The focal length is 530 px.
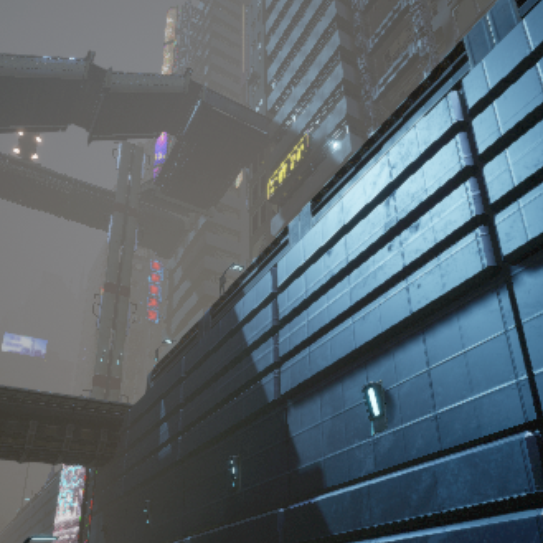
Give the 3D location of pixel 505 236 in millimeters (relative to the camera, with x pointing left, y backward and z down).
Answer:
(-3271, -7292, -457)

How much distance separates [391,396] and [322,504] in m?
2.44

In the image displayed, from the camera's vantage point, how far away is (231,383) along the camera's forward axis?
13.9 m

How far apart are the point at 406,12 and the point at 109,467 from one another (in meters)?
29.5

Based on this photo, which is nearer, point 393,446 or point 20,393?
point 393,446

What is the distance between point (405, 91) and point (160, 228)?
3209cm

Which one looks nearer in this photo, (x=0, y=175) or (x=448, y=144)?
(x=448, y=144)

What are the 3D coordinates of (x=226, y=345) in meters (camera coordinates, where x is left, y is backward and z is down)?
(1.22, -14.85, 2.15)

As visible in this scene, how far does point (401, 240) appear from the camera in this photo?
9.32 metres

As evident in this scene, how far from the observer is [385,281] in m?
9.39

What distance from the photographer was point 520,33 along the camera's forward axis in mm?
8293

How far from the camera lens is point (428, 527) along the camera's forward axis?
7.07m

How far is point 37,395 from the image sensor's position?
21086 millimetres

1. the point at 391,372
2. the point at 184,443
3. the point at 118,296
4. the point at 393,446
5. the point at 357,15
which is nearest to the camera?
the point at 393,446

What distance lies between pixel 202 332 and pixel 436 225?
11.1m

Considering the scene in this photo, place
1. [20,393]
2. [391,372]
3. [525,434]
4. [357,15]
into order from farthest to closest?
[357,15], [20,393], [391,372], [525,434]

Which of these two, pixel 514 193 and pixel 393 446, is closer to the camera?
pixel 514 193

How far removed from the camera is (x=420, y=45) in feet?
97.4

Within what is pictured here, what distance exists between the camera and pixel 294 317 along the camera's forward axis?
40.1 feet

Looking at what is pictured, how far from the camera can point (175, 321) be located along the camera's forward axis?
58.9 m

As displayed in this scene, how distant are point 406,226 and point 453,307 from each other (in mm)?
2056

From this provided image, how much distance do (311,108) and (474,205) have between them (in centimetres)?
3110

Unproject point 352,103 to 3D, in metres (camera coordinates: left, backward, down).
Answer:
(-5.02, -33.86, -9.78)
